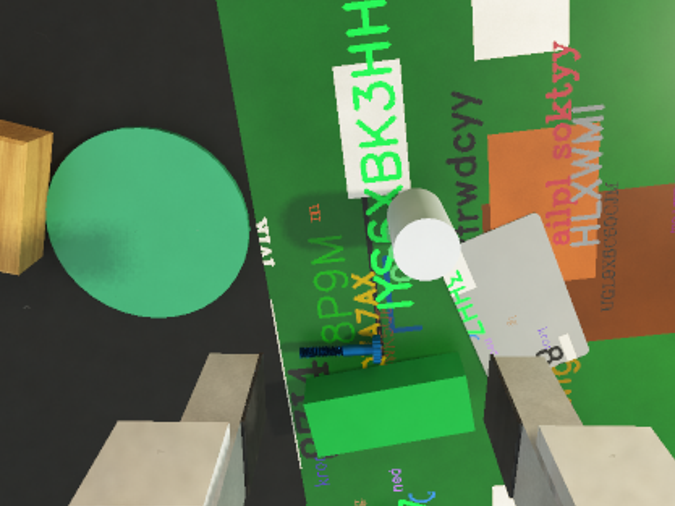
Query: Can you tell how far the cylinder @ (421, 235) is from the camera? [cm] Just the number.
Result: 24.2
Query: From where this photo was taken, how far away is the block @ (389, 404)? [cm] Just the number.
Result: 30.0
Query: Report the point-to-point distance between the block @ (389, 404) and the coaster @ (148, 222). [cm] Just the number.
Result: 14.8
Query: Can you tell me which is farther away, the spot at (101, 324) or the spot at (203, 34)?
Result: spot at (101, 324)
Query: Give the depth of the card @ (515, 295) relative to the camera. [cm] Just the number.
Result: 30.0
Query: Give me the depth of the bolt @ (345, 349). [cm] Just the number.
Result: 30.4
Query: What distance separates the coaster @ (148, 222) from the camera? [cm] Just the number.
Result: 28.6
